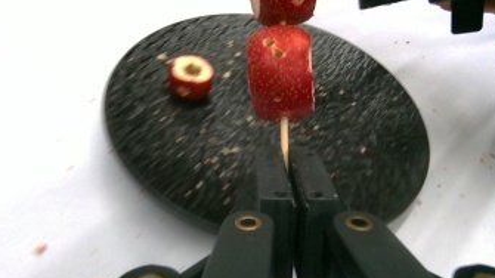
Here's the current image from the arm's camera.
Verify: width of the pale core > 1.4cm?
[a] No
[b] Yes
[b]
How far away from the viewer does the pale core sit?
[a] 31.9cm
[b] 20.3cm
[b]
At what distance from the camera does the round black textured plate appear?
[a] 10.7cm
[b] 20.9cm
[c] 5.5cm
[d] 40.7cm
[b]
